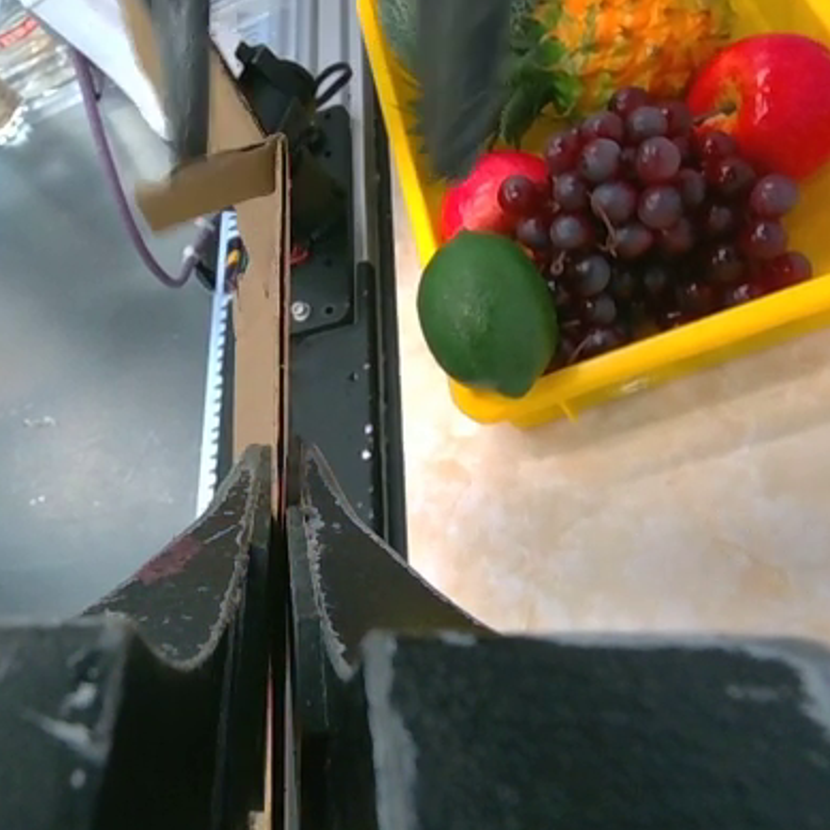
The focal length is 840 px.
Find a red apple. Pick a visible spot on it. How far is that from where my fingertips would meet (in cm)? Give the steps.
Where the fingertips would meet: at (283, 462), depth ≈ 14.9 cm
Red apple: at (775, 97), depth ≈ 39.8 cm
Ahead = object depth - fingertip depth = 39.8 - 14.9 = 24.9 cm
Right of the fingertips ≈ 23.0 cm
Down from the fingertips ≈ -14.1 cm
Distance = √(ahead² + right² + down²) = √(24.9² + 23.0² + (-14.1)²) = 36.7 cm
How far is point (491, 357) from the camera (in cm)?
39.2
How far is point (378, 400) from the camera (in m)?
0.535
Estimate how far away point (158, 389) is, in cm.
63.0
